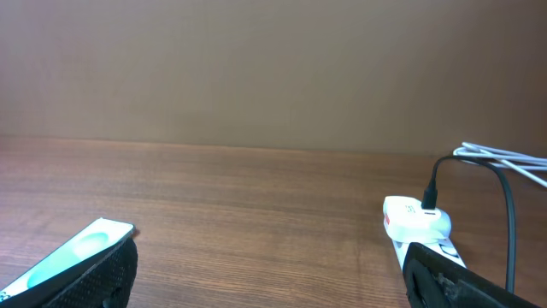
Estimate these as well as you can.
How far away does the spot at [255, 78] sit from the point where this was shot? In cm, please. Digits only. 57.7
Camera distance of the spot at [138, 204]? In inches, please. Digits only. 17.4
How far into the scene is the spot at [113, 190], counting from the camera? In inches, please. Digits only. 19.0
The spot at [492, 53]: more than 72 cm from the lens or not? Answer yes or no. No.
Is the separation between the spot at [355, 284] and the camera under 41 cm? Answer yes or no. Yes.
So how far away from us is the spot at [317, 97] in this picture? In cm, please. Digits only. 57.6
